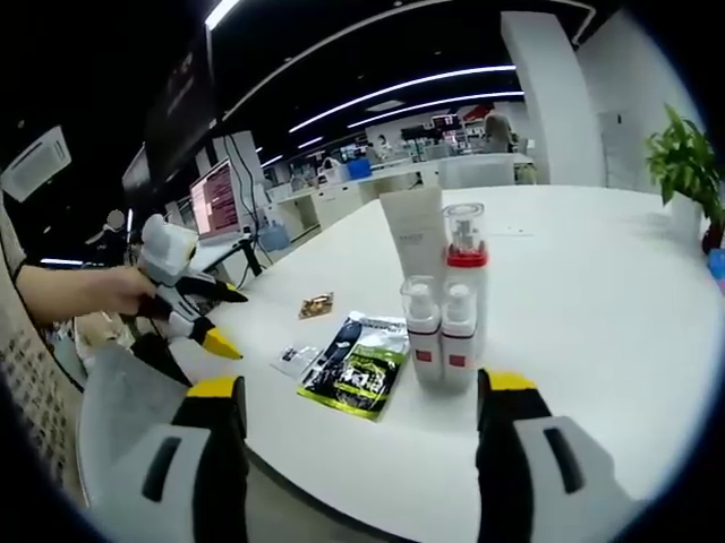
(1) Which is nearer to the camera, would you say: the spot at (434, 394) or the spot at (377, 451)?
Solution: the spot at (377, 451)
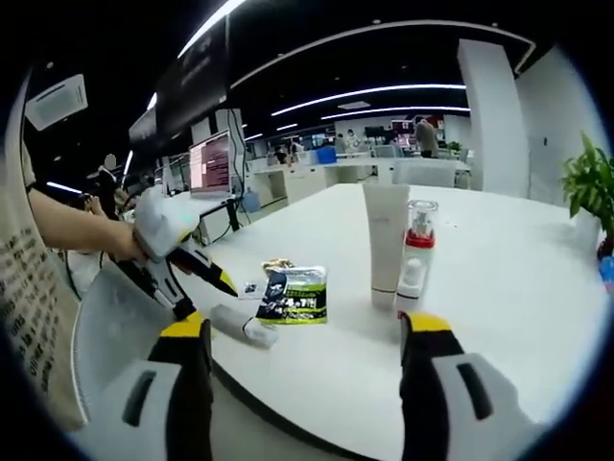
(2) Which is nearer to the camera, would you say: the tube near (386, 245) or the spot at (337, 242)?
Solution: the tube near (386, 245)
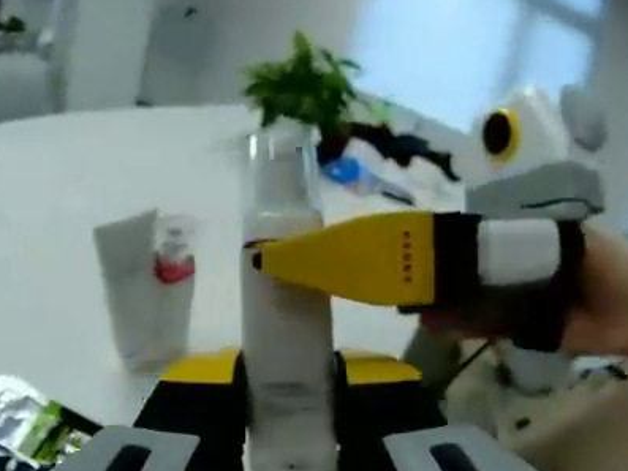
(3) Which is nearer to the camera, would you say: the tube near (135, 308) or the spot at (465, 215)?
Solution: the spot at (465, 215)
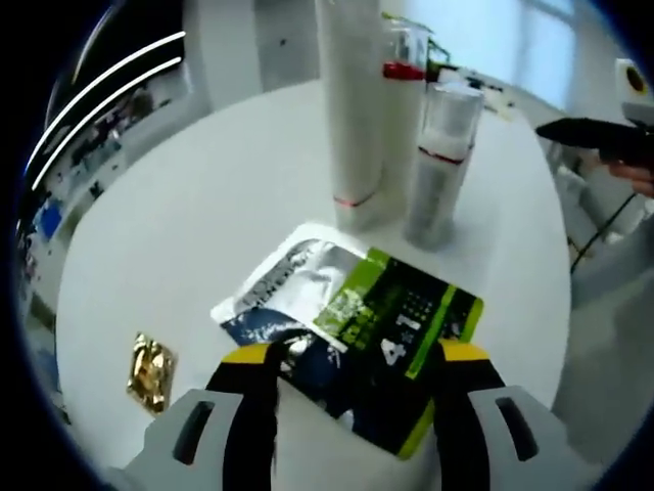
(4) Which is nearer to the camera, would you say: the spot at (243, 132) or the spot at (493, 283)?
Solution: the spot at (493, 283)
